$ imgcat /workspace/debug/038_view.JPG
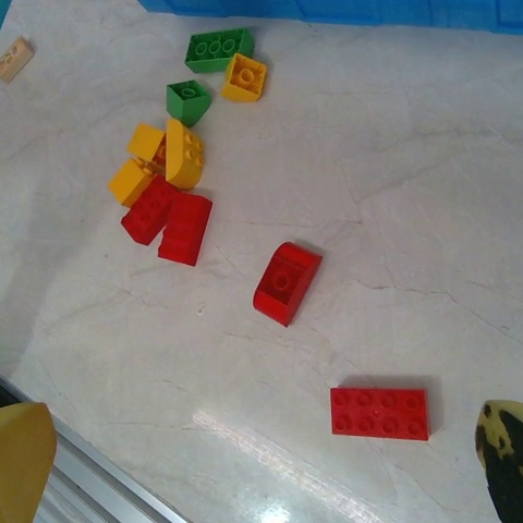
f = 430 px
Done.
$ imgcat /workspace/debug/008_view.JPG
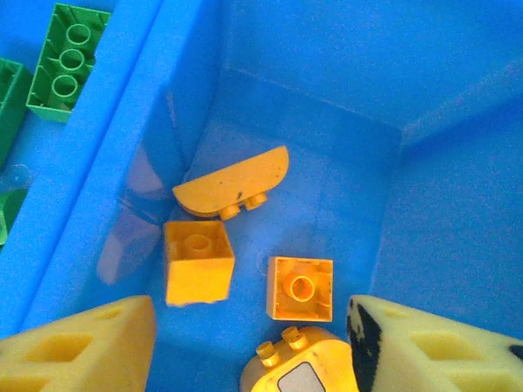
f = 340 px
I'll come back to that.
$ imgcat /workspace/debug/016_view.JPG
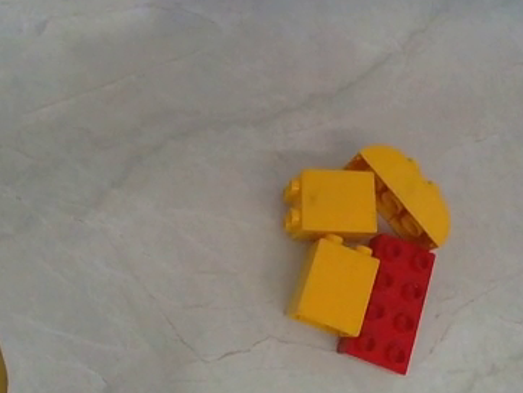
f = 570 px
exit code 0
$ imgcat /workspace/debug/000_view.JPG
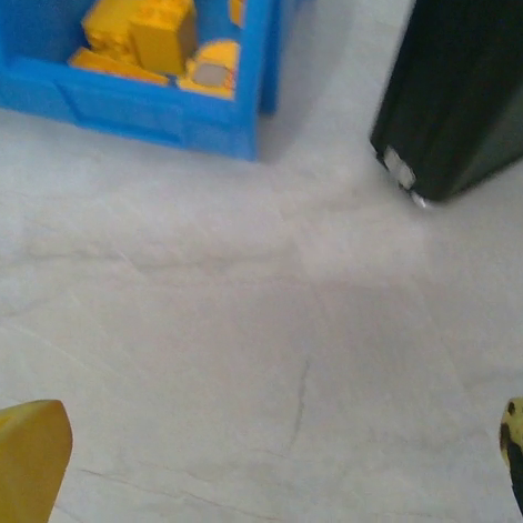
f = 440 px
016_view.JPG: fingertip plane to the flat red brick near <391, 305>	151 mm
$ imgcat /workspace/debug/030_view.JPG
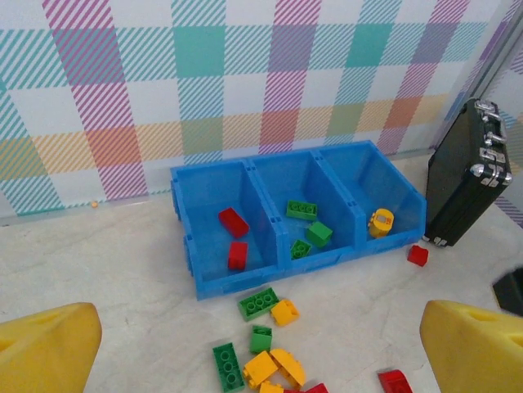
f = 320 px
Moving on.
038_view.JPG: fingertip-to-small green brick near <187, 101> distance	373 mm
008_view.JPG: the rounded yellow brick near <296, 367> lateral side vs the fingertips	right
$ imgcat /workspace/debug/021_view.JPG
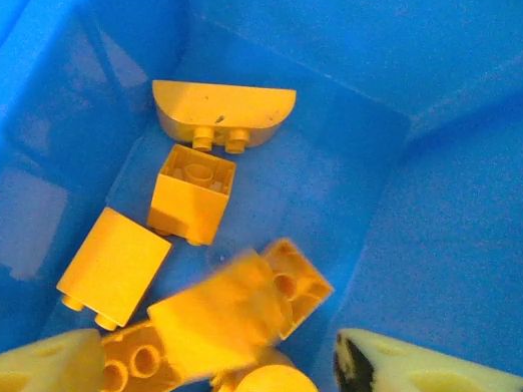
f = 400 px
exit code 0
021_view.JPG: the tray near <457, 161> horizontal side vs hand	right
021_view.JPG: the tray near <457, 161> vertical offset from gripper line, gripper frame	up: 18 mm
